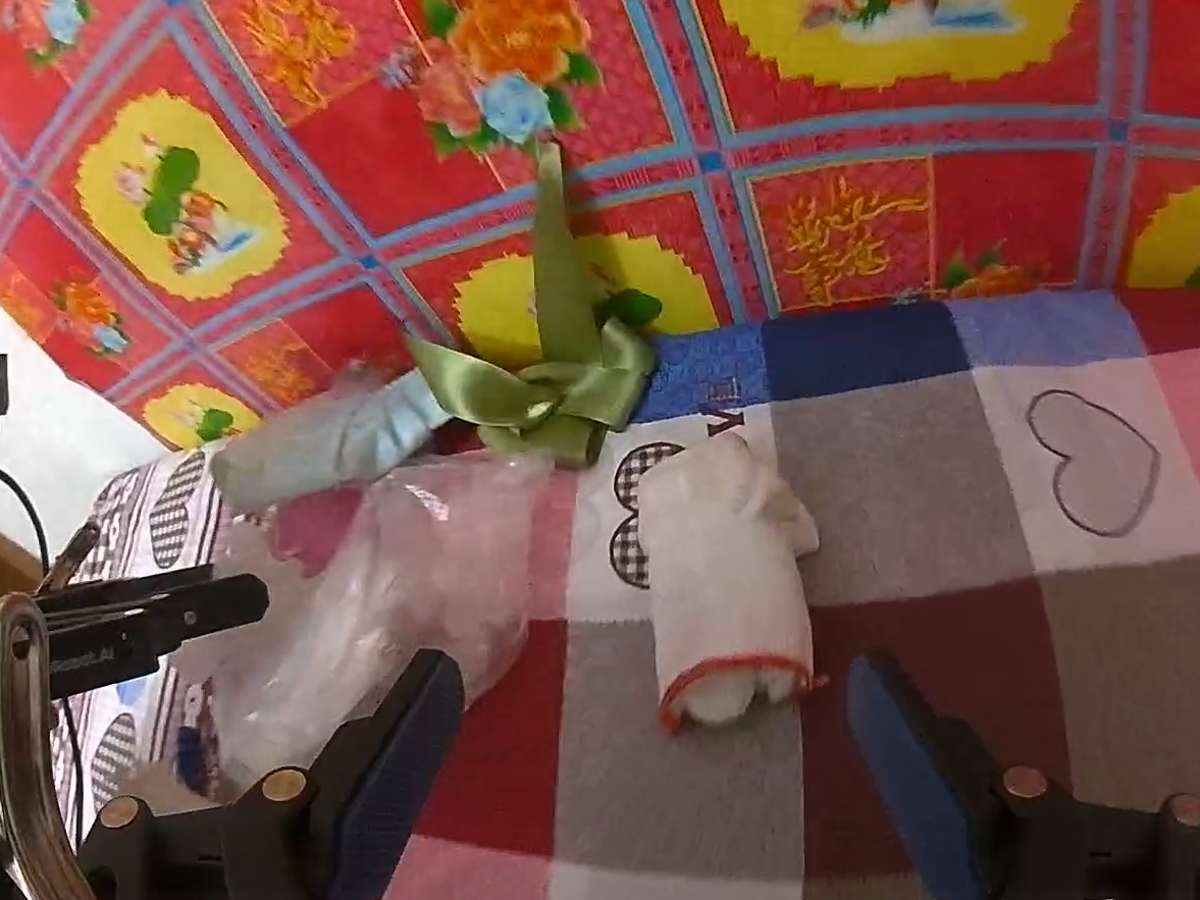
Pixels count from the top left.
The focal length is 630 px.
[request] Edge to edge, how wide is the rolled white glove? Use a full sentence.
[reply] The real-world width of the rolled white glove is close to 4.1cm.
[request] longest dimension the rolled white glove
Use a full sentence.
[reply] The longest side of the rolled white glove is approximately 8.0cm.
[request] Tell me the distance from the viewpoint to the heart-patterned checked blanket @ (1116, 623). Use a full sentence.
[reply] In camera coordinates, the heart-patterned checked blanket has a depth of 14.3cm.
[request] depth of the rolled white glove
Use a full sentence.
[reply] The camera is separated from the rolled white glove by 16.2cm.
